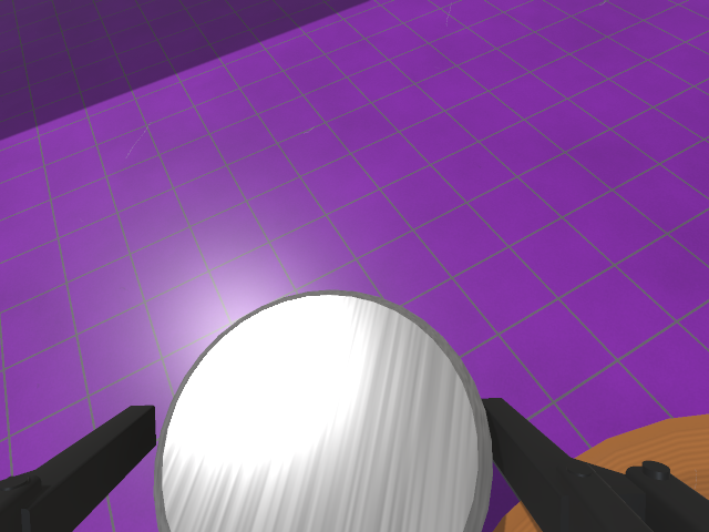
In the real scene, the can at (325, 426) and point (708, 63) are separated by 26.3 cm, point to point.
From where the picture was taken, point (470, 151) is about 20.0 cm away.
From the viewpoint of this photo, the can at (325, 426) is 10.5 cm away.
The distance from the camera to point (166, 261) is 18.1 cm.
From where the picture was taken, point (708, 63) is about 21.8 cm away.
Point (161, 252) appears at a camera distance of 18.3 cm.
